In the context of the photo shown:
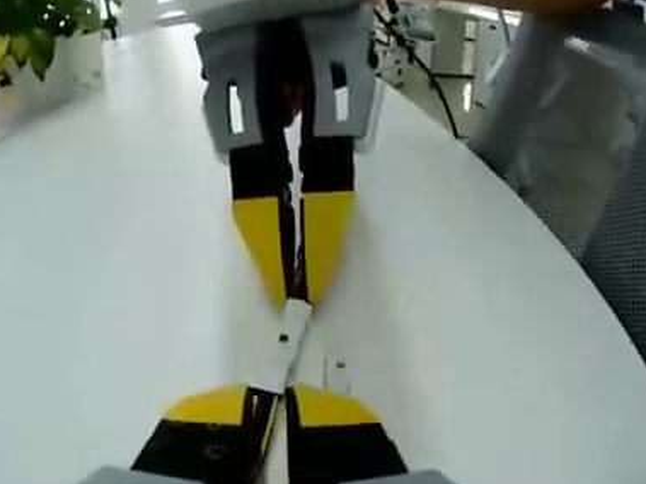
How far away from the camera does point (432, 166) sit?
0.931 ft

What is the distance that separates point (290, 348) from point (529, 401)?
11.3 cm

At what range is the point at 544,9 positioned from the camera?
219 millimetres

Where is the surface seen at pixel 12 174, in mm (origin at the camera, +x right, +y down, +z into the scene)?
(-351, -72, 292)

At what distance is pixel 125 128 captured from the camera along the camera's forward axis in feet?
1.185

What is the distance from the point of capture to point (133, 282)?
0.184 meters

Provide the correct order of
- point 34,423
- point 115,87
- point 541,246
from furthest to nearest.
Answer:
1. point 115,87
2. point 541,246
3. point 34,423

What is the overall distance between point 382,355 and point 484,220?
12.8cm

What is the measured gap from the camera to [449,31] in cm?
303.9

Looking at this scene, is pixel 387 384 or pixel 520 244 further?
pixel 520 244

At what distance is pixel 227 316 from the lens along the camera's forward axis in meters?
0.170

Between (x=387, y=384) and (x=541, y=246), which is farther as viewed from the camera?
(x=541, y=246)

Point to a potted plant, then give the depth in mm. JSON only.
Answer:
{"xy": [26, 17], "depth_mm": 342}

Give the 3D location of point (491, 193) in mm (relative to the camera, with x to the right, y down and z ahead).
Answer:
(131, -35, 254)

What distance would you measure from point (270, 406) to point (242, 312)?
0.058m

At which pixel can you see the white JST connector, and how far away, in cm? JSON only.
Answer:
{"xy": [287, 345], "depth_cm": 15.1}

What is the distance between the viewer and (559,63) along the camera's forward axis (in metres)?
0.233

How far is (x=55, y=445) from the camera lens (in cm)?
10.5

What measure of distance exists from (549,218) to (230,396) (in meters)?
0.277
